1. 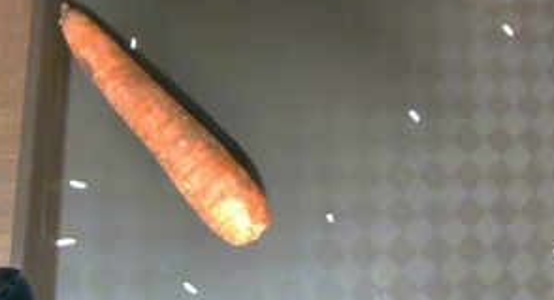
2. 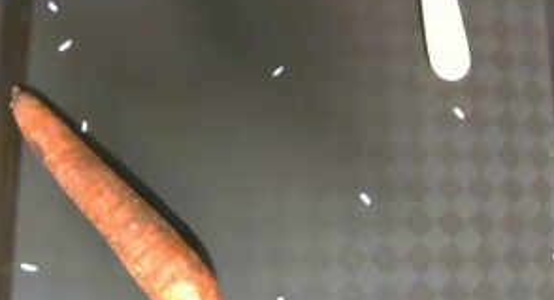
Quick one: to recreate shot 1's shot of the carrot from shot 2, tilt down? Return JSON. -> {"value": "yes"}
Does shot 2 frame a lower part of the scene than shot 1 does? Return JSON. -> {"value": "no"}
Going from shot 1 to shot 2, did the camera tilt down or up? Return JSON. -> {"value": "up"}
